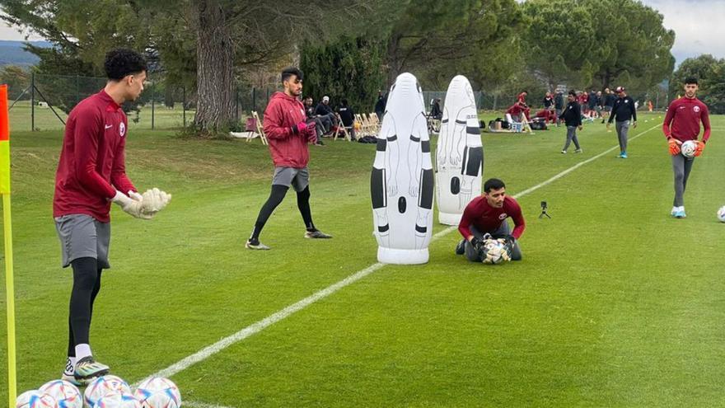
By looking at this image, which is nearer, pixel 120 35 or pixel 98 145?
pixel 98 145

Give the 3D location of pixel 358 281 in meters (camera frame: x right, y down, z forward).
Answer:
(-0.04, 0.79, 9.29)

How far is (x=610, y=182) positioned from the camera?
2017 cm

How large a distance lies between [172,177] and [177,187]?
152 centimetres

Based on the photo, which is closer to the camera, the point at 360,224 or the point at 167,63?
the point at 360,224

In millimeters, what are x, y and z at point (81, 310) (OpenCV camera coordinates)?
(-1866, 707, 6023)

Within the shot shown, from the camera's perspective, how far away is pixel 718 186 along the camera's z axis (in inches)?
778

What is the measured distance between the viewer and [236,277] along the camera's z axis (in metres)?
9.57

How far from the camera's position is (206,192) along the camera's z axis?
62.7ft

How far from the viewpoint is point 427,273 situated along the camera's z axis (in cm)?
974

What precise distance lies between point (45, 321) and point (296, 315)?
6.99ft

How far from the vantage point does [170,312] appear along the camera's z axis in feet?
26.2

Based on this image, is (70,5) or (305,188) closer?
(305,188)

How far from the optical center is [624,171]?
23.2m

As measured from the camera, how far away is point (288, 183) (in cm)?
1094

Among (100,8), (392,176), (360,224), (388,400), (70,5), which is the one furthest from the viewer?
(100,8)

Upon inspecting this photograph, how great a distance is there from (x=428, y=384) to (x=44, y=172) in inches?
615

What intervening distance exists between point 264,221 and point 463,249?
8.08ft

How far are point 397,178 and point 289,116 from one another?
5.61 ft

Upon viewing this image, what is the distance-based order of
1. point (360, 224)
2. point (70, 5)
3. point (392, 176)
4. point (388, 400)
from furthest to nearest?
1. point (70, 5)
2. point (360, 224)
3. point (392, 176)
4. point (388, 400)

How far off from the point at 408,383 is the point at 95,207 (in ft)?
7.87

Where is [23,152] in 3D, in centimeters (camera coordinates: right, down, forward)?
(-792, -121, 2116)

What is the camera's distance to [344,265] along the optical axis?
33.4 feet
